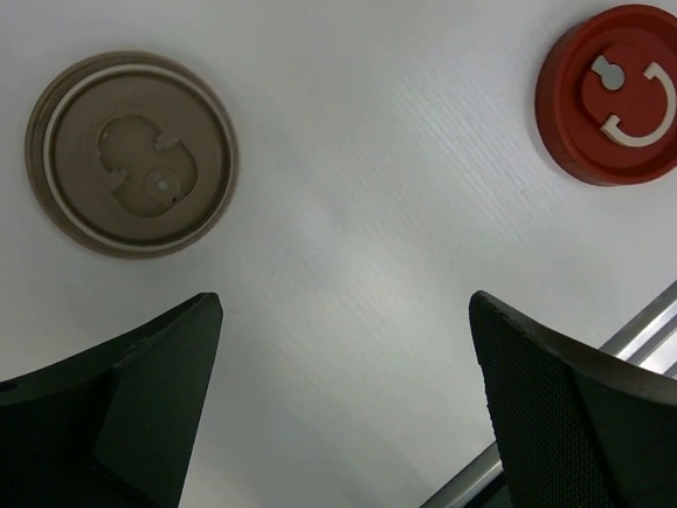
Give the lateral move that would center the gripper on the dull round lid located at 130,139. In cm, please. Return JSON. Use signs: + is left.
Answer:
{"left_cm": 12}
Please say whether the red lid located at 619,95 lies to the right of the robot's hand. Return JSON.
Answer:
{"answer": true}
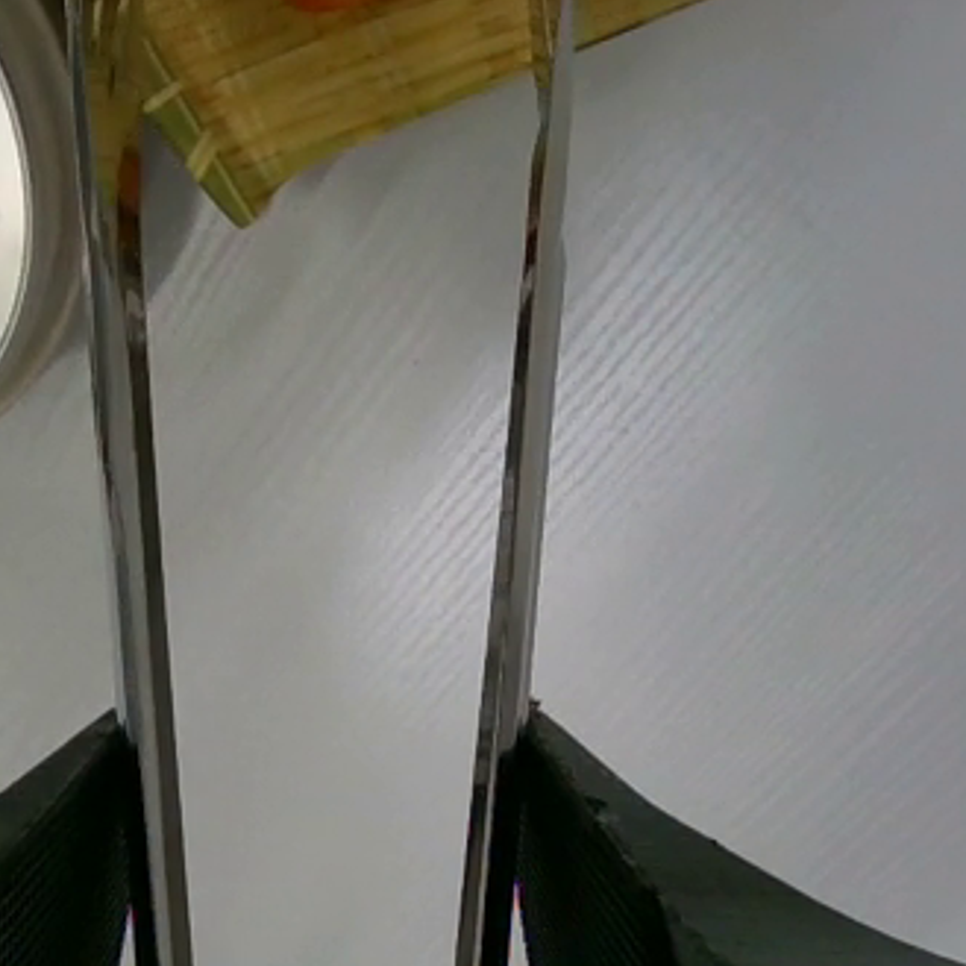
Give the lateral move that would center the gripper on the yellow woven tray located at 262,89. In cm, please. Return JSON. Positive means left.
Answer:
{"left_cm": 1}
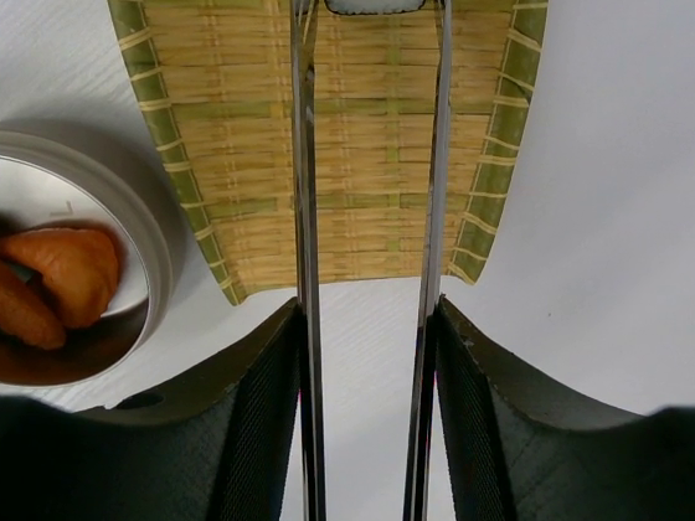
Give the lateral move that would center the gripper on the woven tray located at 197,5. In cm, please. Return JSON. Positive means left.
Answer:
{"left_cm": 7}
